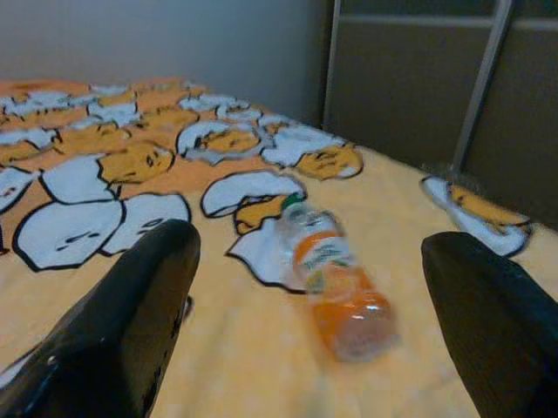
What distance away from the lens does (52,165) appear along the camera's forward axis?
537 mm

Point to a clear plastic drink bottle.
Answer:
(329, 282)

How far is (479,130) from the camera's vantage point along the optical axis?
106.5cm

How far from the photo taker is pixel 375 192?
0.475 meters

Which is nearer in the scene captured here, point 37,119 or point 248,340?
point 248,340

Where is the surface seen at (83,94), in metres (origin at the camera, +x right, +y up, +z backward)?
(-0.518, 0.301, -0.921)

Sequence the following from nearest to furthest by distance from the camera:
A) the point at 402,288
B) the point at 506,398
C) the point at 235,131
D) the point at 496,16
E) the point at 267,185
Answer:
the point at 506,398 < the point at 402,288 < the point at 267,185 < the point at 235,131 < the point at 496,16

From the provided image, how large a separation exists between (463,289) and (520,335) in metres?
0.019

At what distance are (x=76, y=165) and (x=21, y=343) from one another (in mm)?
339

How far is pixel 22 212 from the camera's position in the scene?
0.414 metres

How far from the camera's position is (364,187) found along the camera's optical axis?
1.596 ft

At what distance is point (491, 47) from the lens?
0.971m

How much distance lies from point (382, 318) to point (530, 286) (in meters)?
0.207

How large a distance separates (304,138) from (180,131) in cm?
24.3

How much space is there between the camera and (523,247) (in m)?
0.389

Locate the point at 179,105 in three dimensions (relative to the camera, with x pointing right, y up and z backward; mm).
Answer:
(-248, 250, -854)

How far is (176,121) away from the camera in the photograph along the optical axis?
74.5cm

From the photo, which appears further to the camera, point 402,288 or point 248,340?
point 402,288
